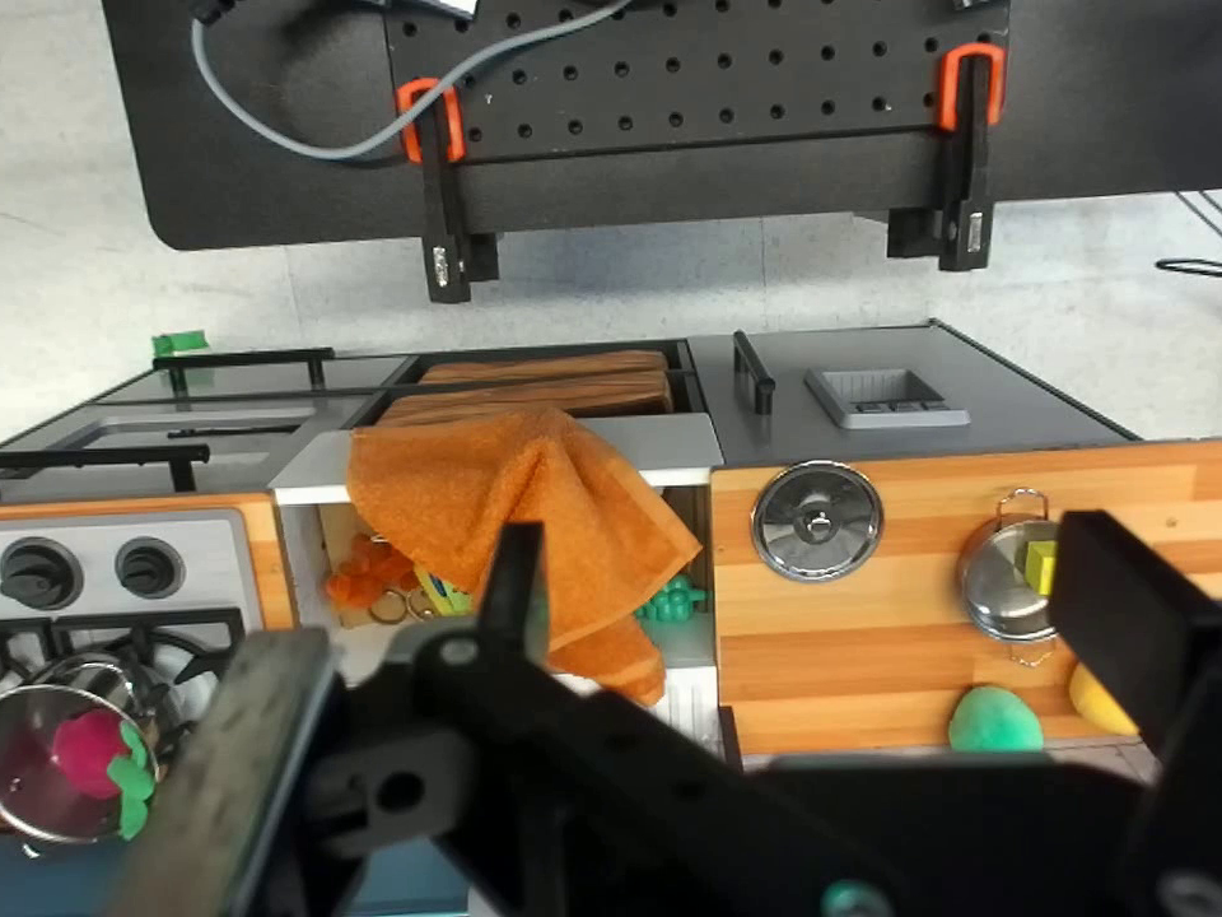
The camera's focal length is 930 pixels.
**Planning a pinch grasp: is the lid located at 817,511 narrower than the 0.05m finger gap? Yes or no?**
no

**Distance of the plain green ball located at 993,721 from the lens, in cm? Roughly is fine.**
approximately 78cm

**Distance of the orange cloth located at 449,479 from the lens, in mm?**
approximately 704mm

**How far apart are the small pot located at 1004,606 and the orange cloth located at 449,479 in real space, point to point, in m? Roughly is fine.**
approximately 0.45m

